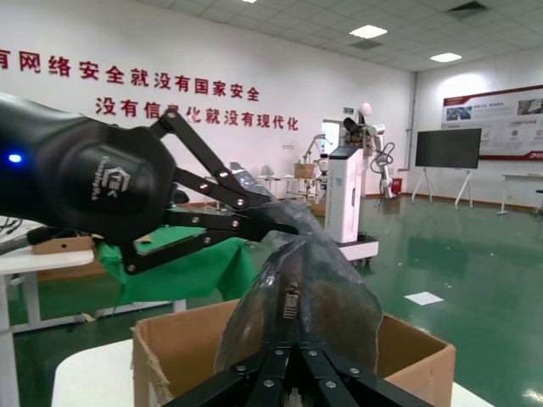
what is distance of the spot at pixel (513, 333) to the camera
212 cm
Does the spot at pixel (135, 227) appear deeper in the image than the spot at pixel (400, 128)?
no
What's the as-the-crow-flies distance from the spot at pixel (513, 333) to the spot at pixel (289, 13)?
474 cm
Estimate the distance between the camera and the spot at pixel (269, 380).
10 cm
